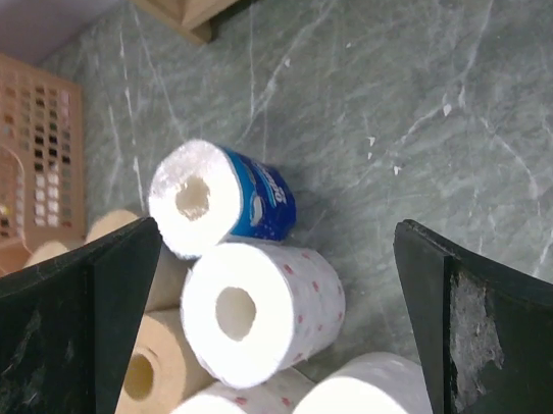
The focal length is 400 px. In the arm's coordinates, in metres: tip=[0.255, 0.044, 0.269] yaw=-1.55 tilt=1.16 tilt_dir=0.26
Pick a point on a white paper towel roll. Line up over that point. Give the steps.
White paper towel roll: pixel (264, 406)
Spot straight below the gripper: (421, 250)
Offset right in the image: about -0.108 m
Offset up in the image: about -0.122 m
Image right, in the arm's axes = (cos(yaw), sin(yaw)) = (cos(-1.55), sin(-1.55)) = (0.021, -1.000)
Image up, in the arm's axes = (-sin(yaw), cos(yaw)) = (1.000, 0.021)
Move = offset right * image right + offset up * image up = -0.108 * (0.021, -1.000) + (-0.122) * (1.000, 0.021) = (-0.124, 0.105) m
Target = tip + move = (0.255, 0.044) + (-0.124, 0.105) = (0.131, 0.149) m
Distance to move = sqrt((-0.124)^2 + 0.105^2) = 0.162 m
Lined up already (within 0.02 m)? 0.162 >= 0.02, so no
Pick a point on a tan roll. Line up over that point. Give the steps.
Tan roll: pixel (164, 375)
Spot straight below the gripper: (421, 250)
Offset right in the image: about -0.203 m
Offset up in the image: about -0.109 m
Image right, in the arm's axes = (cos(yaw), sin(yaw)) = (cos(-1.55), sin(-1.55)) = (0.021, -1.000)
Image up, in the arm's axes = (-sin(yaw), cos(yaw)) = (1.000, 0.021)
Move = offset right * image right + offset up * image up = -0.203 * (0.021, -1.000) + (-0.109) * (1.000, 0.021) = (-0.113, 0.201) m
Target = tip + move = (0.255, 0.044) + (-0.113, 0.201) = (0.142, 0.245) m
Distance to move = sqrt((-0.113)^2 + 0.201^2) = 0.231 m
Lined up already (within 0.02 m)? 0.231 >= 0.02, so no
